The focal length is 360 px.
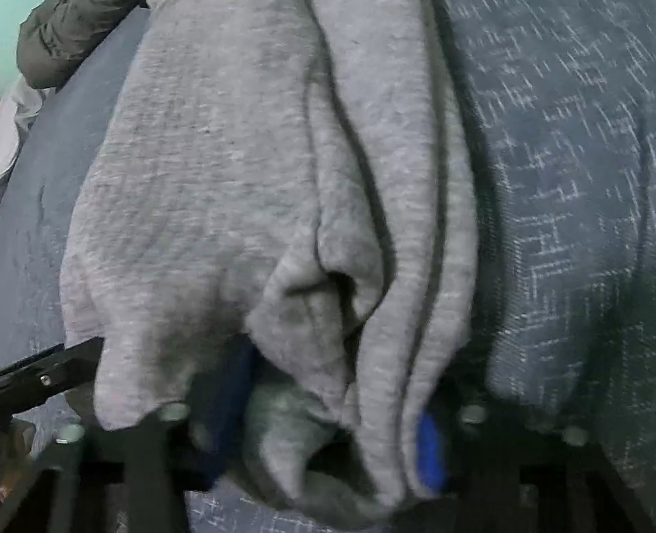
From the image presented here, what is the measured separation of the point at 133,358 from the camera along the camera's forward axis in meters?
0.100

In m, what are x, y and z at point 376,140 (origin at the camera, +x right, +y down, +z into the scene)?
(0.016, -0.042, 0.114)

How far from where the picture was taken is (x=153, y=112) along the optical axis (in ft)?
0.505

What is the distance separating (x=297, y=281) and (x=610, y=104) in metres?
0.133

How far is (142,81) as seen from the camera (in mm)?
163

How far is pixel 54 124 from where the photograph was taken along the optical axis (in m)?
0.600

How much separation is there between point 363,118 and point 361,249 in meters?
0.054

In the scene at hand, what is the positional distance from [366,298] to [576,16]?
164 mm

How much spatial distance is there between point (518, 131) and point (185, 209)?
12.9 centimetres

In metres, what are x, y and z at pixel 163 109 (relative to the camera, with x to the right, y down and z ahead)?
(-0.082, -0.078, 0.154)

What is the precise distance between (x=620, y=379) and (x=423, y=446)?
65 millimetres

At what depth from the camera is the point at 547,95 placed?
0.366 feet

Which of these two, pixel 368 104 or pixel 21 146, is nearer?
pixel 368 104

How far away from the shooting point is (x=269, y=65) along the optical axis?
0.135m

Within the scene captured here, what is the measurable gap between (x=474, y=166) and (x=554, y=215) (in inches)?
1.41

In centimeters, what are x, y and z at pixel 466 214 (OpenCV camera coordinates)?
(4.1, -1.5, 10.0)

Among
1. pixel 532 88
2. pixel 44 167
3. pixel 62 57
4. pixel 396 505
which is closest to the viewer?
pixel 396 505

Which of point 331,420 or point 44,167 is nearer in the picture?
point 331,420

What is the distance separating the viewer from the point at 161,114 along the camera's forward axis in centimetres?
15.3

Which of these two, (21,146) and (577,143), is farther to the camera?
(21,146)

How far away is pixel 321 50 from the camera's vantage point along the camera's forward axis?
136 millimetres

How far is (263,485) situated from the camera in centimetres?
9.0

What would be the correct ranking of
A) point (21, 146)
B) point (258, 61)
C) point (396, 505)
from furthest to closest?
point (21, 146) > point (258, 61) > point (396, 505)
